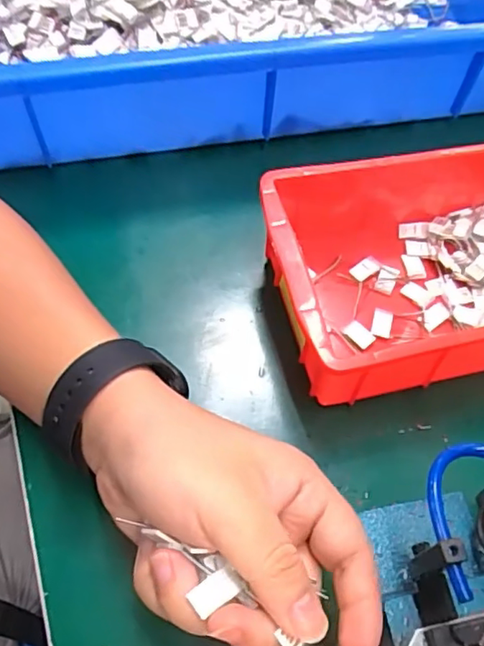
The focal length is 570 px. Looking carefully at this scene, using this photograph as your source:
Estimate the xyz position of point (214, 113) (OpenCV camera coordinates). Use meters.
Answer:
(-0.015, -0.129, 0.399)

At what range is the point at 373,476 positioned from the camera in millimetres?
310

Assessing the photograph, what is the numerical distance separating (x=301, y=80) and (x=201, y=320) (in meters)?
0.16

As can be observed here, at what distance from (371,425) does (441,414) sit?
44 millimetres

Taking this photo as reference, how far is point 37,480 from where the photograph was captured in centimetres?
30.3

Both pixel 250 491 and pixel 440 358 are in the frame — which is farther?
pixel 440 358

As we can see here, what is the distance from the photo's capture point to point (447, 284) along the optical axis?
0.37 metres

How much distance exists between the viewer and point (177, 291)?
14.63 inches

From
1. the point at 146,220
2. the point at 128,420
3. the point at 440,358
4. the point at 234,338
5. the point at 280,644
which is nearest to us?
the point at 280,644

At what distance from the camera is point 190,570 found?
0.21m

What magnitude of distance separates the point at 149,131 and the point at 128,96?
0.112 feet

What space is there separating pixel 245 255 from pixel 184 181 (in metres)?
0.08

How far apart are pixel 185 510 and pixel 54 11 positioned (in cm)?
36.9

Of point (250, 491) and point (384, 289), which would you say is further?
point (384, 289)

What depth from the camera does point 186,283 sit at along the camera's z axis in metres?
0.38

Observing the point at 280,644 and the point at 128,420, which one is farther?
the point at 128,420

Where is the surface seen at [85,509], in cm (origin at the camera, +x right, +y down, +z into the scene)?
(-8.1, 9.9, 29.4)

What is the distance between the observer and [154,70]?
13.93 inches

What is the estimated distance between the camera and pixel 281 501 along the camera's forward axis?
22.0cm

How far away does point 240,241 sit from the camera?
1.284 ft

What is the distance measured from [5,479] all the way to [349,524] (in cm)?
38.2

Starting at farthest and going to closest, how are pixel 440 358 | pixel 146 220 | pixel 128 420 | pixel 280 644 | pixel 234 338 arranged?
pixel 146 220 → pixel 234 338 → pixel 440 358 → pixel 128 420 → pixel 280 644

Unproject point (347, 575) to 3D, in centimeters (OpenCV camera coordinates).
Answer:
(4.3, 10.3, 21.6)
